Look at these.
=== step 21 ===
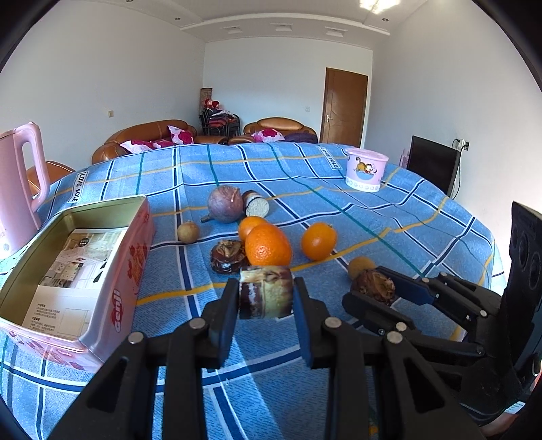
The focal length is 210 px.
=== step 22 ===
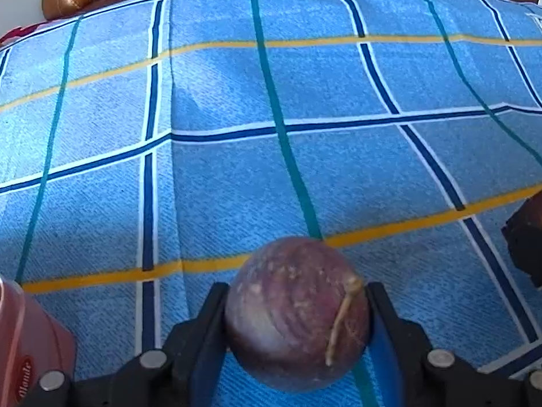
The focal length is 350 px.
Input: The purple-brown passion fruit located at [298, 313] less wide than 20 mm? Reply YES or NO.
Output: NO
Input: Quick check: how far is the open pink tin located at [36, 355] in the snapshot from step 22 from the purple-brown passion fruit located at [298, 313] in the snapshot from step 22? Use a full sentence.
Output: Measured point to point, the open pink tin located at [36, 355] in the snapshot from step 22 and the purple-brown passion fruit located at [298, 313] in the snapshot from step 22 are 92 mm apart.
